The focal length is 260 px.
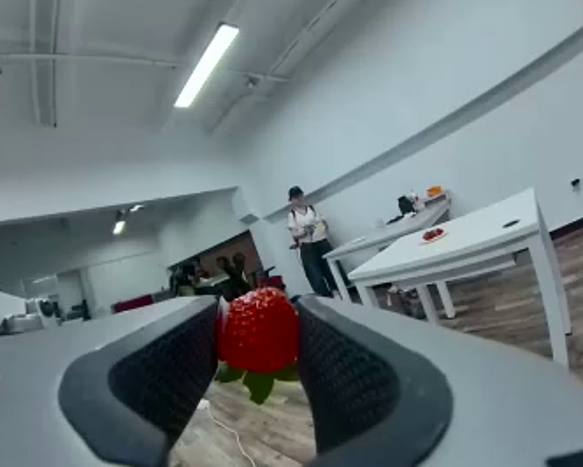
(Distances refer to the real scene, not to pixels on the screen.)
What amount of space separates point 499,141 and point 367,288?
2.00 m

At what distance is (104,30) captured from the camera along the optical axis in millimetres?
1659

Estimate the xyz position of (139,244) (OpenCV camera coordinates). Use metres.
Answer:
(-3.591, 0.410, 5.839)

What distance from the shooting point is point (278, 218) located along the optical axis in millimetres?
4237

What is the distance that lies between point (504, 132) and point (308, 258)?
2.57m

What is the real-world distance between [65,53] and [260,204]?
341.9cm

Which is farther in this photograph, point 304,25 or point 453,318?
point 304,25

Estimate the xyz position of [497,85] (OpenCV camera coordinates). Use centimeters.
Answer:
(186.3, -115.8, 180.4)

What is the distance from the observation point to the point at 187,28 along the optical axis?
2.10 meters

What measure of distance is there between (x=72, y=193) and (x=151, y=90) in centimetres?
170.1

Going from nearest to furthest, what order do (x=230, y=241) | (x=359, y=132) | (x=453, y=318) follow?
(x=453, y=318)
(x=359, y=132)
(x=230, y=241)

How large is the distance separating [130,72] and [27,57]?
1.21 meters

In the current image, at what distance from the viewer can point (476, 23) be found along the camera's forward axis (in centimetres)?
166.9

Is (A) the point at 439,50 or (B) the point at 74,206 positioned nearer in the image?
(A) the point at 439,50

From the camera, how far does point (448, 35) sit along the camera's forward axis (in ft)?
6.14

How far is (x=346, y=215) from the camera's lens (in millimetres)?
3436

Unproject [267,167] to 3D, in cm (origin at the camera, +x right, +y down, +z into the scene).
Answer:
(-35.9, -100.6, 399.2)

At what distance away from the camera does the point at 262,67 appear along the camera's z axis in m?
3.19

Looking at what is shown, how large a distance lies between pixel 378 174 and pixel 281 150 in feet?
4.79

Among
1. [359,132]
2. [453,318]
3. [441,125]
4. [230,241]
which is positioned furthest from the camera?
[230,241]

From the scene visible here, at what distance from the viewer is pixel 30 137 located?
7.469 feet

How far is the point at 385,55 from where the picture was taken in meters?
2.32
